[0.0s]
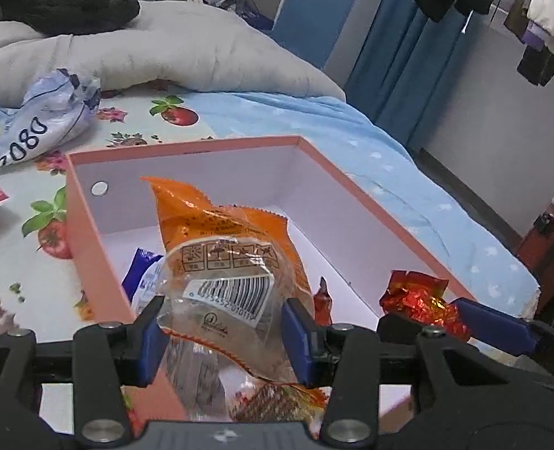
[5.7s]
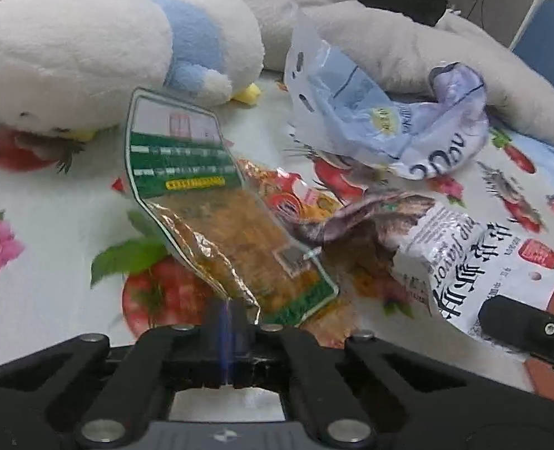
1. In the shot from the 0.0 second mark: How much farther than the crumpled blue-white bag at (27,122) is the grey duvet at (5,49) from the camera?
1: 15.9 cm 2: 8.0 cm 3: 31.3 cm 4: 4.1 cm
2: 8.0 cm
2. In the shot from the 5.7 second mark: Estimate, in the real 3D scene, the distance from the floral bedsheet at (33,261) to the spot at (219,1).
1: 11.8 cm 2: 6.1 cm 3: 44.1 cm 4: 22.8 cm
4: 22.8 cm
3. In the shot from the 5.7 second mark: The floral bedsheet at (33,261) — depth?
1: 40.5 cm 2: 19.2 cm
2: 19.2 cm
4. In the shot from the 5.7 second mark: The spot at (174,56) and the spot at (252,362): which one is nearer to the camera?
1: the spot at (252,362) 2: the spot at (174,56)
1: the spot at (252,362)
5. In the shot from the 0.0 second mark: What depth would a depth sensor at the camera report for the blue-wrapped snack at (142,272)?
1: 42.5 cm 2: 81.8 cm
1: 42.5 cm
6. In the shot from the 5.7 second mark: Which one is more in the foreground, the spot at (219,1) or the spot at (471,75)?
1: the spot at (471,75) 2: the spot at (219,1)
2: the spot at (219,1)
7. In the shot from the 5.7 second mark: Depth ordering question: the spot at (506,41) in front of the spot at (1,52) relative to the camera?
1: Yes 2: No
2: No
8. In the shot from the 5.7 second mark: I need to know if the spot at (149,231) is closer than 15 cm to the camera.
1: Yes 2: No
2: No
